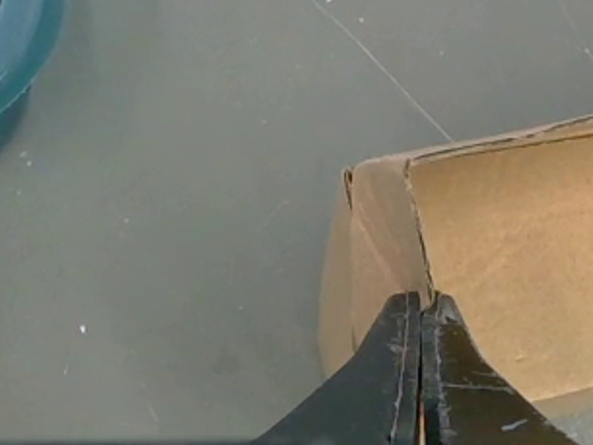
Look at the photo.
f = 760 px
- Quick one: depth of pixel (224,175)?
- ~37.2 cm.
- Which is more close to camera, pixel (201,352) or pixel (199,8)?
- Pixel (201,352).
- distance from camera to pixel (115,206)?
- ~36.7 cm.
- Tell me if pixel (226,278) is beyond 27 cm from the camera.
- Yes.
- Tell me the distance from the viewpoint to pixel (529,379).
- ~15.8 cm.
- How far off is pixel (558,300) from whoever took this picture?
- ~16.3 cm.
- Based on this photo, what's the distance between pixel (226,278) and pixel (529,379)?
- ~21.3 cm.
